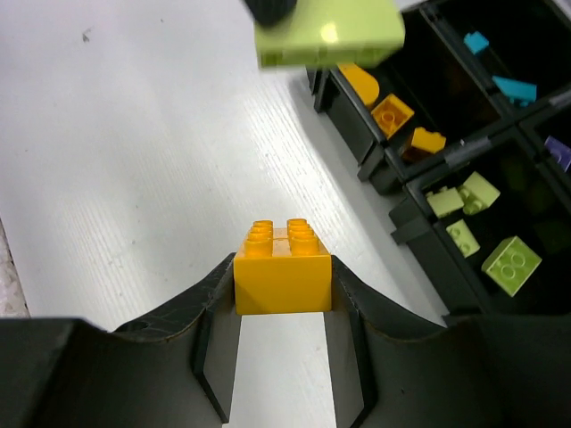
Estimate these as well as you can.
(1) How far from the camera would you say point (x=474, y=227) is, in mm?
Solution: 351 millimeters
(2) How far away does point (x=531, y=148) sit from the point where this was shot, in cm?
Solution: 29.3 centimeters
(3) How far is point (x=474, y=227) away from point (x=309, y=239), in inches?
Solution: 11.4 inches
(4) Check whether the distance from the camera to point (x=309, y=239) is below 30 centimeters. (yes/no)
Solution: yes
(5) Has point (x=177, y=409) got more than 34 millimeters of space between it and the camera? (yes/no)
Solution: yes
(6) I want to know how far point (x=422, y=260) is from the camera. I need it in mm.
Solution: 327 millimeters
